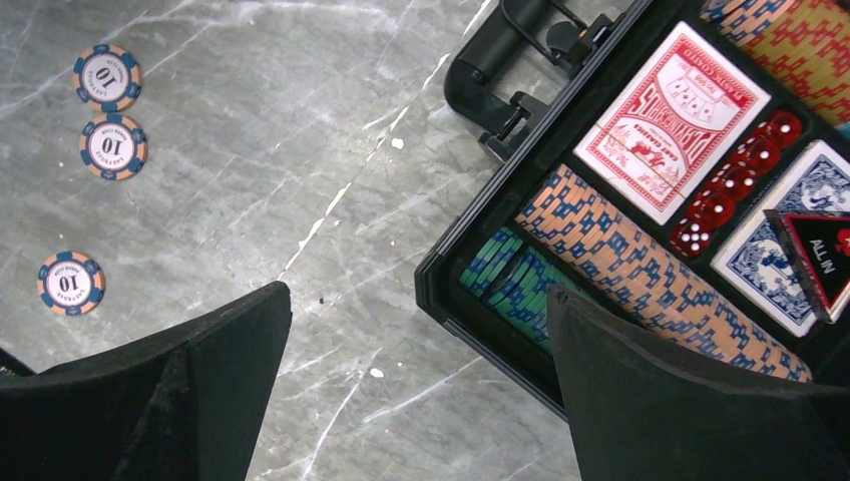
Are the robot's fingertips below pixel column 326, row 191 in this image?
Yes

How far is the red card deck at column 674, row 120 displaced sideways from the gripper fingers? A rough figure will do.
Right: 14 centimetres

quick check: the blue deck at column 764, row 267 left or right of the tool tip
Right

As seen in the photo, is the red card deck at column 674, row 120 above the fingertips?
Yes

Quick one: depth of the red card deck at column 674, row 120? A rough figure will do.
23 centimetres

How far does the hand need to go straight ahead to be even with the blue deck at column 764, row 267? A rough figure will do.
6 centimetres

